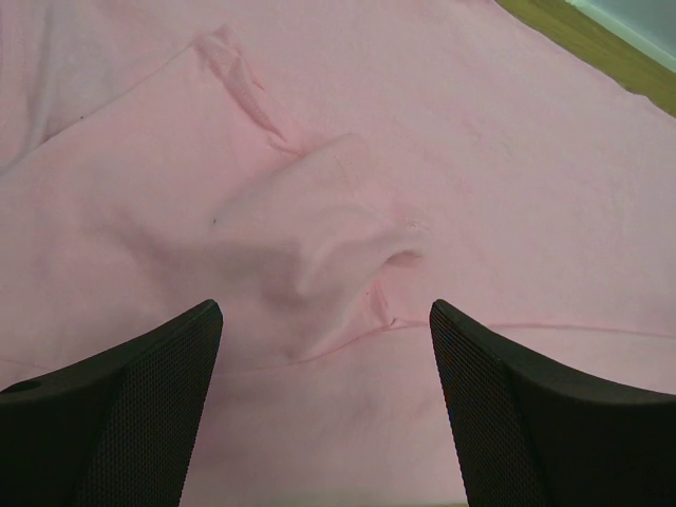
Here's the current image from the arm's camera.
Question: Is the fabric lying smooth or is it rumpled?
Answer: It is rumpled, with raised folds near the middle.

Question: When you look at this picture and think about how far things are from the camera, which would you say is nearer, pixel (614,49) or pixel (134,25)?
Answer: Pixel (134,25).

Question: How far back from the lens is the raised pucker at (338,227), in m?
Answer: ~0.223 m.

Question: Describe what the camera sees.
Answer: A pale pink piece of cloth covers most of the view, with bunched-up folds and a seam running across it. Two dark gripper fingers reach in from the bottom corners. A strip of brownish-green surface with a pale edge beyond it shows at the top right.

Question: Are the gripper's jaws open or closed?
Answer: They are open.

